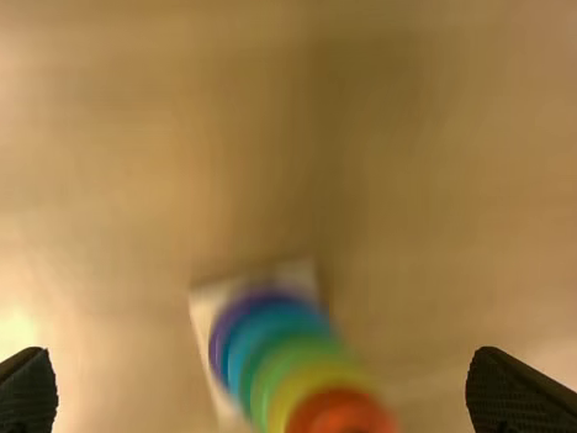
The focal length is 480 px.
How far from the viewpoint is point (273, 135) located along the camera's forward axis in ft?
1.066

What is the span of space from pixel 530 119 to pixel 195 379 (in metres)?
0.310

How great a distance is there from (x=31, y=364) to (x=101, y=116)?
0.248m

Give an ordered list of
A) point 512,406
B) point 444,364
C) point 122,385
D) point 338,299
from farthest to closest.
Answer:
point 444,364 > point 338,299 > point 122,385 > point 512,406

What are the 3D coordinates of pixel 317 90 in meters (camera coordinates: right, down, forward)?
(0.019, -0.086, 0.332)

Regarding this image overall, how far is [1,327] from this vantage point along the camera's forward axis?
0.939 ft

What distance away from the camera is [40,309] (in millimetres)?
292

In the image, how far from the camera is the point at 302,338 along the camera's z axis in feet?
0.761

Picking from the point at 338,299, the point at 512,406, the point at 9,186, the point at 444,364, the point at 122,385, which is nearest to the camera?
the point at 512,406

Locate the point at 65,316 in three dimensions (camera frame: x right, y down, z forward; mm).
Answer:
(-141, 63, 296)

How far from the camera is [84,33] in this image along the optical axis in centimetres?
29.2

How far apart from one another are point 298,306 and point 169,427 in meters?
0.130

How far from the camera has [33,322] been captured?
291 mm

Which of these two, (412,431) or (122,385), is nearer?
(122,385)

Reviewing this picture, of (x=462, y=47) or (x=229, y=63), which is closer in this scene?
(x=229, y=63)

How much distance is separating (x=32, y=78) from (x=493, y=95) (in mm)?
320

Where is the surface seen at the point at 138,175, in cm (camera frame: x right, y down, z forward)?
(-9.6, -2.6, 30.4)

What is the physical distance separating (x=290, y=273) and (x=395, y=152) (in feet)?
0.383

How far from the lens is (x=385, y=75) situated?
1.129 feet

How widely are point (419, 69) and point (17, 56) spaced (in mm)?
268

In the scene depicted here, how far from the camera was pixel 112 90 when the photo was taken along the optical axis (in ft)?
0.976

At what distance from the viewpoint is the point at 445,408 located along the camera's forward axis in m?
0.366
